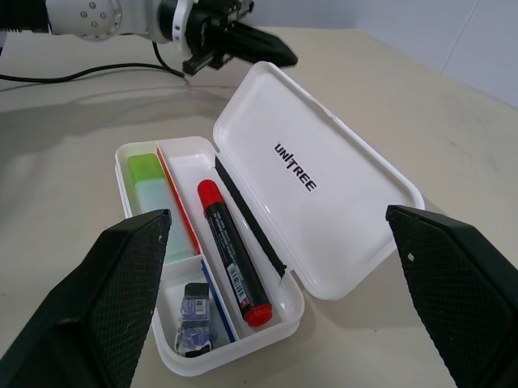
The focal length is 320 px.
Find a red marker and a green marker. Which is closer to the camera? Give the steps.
Red marker: pixel (231, 252), depth: about 21.8 cm
Green marker: pixel (150, 194), depth: about 25.2 cm
Comparison: 21.8 < 25.2
Closer to the camera: red marker
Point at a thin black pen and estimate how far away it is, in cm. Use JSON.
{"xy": [248, 220], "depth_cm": 24.6}
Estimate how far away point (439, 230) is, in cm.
7.5
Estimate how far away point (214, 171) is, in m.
0.298
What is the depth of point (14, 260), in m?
0.207
